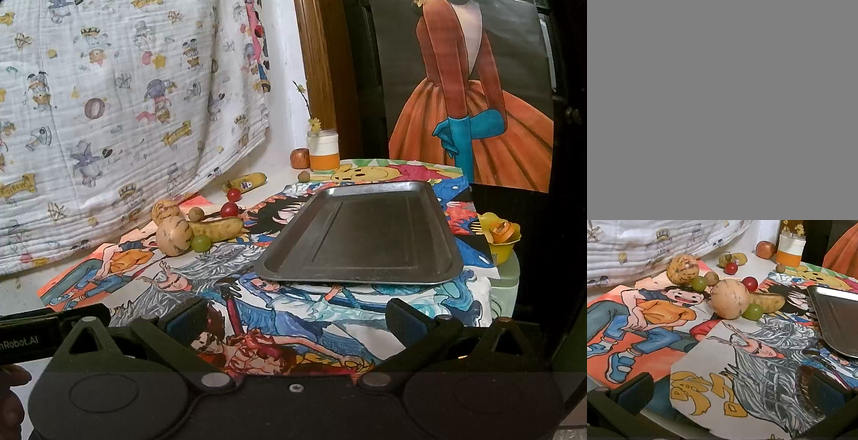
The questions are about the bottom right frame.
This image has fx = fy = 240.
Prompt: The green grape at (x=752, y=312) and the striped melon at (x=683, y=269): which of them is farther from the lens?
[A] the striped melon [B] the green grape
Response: A

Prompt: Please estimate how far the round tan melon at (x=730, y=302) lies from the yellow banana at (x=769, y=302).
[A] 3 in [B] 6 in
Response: A

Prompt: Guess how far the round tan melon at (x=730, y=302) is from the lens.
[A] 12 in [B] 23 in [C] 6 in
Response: A

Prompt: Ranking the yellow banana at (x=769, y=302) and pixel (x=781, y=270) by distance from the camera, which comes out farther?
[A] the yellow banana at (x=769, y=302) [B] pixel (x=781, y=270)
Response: B

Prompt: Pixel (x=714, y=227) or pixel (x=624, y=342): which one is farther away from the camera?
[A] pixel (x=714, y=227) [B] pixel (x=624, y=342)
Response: A

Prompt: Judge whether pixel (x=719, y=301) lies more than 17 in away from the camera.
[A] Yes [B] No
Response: B

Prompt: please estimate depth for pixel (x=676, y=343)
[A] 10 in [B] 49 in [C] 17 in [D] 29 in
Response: A

